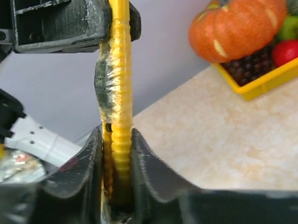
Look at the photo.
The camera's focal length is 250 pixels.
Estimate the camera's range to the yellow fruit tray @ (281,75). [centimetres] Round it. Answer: 61 centimetres
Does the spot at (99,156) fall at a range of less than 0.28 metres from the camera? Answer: yes
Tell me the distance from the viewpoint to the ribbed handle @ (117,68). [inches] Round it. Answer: 5 inches
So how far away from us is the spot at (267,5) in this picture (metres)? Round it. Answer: 0.54 metres
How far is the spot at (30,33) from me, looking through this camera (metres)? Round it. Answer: 0.15 metres
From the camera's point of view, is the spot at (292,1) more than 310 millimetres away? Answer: yes
